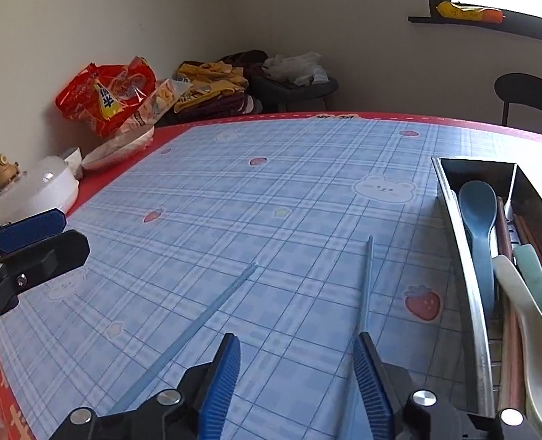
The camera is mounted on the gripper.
### quick q: the steel tray @ (462, 248) under 90 mm from the cam? True or false?
False.

### distance from camera to the spot at (221, 266) (mm)? Number only.
260

### how much further is the spot at (348, 35) than the spot at (167, 372) from the cam
[mm] Number only.
861

### Camera-to-spot at (382, 262) range (mm)? Number only.
220

### Is the spot at (217, 292) in front of the spot at (382, 199), as seen from the camera? True or false?
True.

### Find the distance between the spot at (280, 11) and the camera. [mm] Number only.
1107

### Q: distance between the steel tray @ (462, 248) and the spot at (382, 199) (mm)? Number only.
136

### If I drew a straight line from the spot at (167, 372) to the spot at (348, 35), how long would it be (mm)? Number only.
1259

